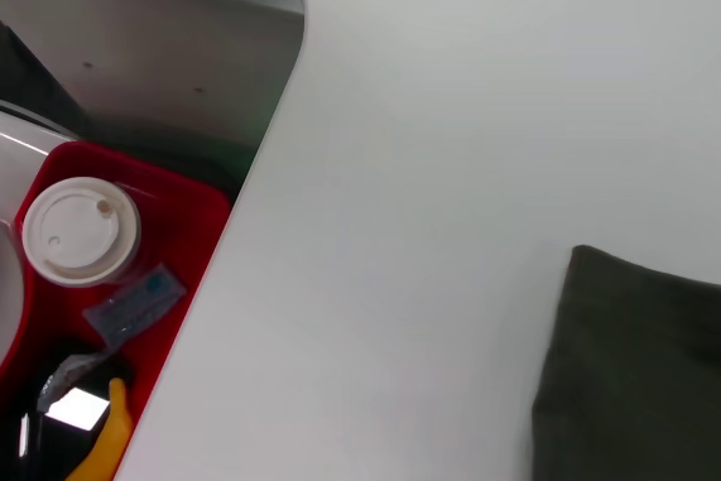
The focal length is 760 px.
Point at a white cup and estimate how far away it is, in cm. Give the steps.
Position in the image: (82, 221)
Endpoints: (81, 177), (81, 287)
Apparent size = 287 − 177 = 110 px
Physical size ≈ 8.5 cm
Distance = focal length × physical size ÷ apparent size = 760 × 8.5 ÷ 110 = 58.7 cm
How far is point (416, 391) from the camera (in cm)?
23.9
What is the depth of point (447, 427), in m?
0.238
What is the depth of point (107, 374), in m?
0.663
